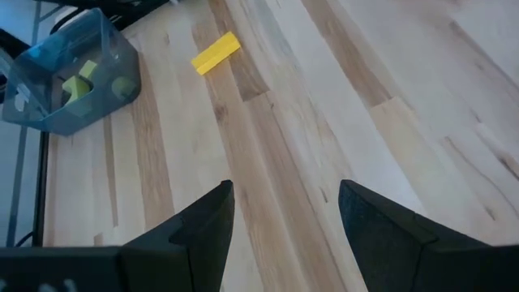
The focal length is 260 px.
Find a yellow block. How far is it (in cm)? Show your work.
Location: (225, 45)
Endpoints: (195, 68), (236, 38)
Apparent size = √((236 - 195)² + (68 - 38)²) = 51 px
Actual size ≈ 7.4 cm
Depth = focal length · actual size / apparent size = 260 · 7.4 / 51 = 37.7 cm
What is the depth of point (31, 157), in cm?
47.0
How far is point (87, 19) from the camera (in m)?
0.438
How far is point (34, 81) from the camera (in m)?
0.483
